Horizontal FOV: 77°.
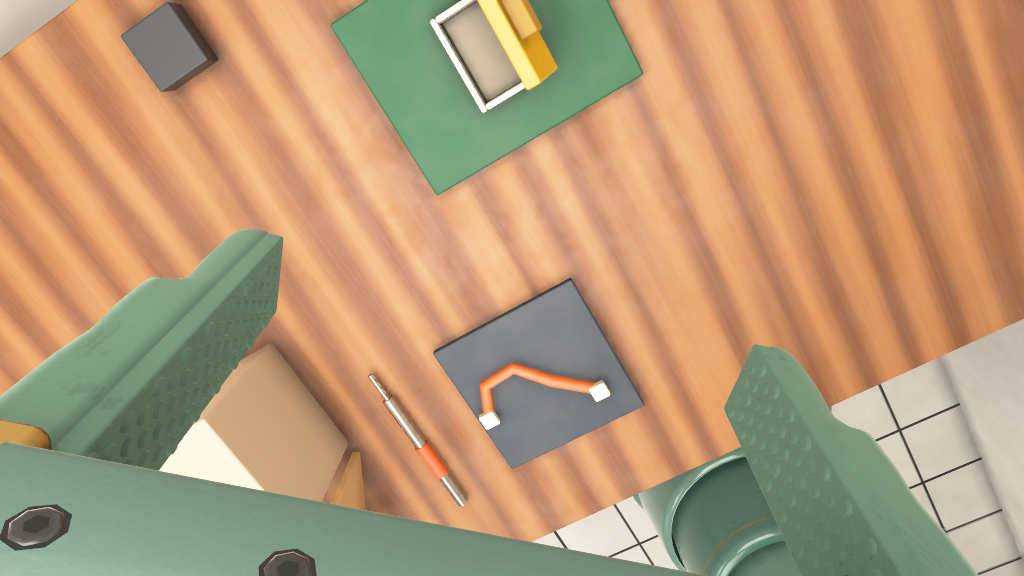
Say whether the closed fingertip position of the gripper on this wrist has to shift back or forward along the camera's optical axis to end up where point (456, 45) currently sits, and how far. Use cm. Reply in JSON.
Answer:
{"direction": "forward", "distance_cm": 36.0}

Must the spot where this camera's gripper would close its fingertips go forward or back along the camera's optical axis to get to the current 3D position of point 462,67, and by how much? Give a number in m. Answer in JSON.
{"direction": "forward", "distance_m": 0.355}

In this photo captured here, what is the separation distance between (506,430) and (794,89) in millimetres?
401

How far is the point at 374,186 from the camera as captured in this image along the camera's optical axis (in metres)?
0.565

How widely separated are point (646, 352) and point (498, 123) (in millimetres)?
255

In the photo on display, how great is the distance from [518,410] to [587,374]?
0.252 ft

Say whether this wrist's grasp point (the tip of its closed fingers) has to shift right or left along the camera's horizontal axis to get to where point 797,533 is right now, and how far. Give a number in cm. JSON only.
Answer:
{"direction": "right", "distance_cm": 5.2}

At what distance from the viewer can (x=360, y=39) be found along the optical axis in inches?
20.33

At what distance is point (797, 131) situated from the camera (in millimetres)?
541

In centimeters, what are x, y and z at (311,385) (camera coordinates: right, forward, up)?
(-19.7, 63.3, -9.6)

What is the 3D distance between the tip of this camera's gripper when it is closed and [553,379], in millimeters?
465

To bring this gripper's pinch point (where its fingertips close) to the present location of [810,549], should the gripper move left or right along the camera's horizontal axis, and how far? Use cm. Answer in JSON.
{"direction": "right", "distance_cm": 5.2}

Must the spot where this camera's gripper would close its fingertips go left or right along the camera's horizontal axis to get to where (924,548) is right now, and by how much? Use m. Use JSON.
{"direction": "right", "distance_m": 0.062}

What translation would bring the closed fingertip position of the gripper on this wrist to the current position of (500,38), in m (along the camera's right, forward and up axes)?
(-0.009, 0.283, 0.178)

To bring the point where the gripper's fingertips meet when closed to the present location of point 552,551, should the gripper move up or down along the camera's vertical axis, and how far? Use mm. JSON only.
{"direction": "down", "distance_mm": 17}

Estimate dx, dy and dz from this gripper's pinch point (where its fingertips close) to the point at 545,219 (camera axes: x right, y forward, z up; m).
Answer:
(0.029, 0.419, 0.070)

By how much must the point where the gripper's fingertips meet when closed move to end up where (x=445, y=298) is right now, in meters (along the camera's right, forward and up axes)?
(-0.063, 0.447, -0.001)

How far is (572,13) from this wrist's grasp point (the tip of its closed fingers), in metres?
0.422

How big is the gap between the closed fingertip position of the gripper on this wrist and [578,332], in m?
0.452

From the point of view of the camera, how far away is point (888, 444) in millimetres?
1619
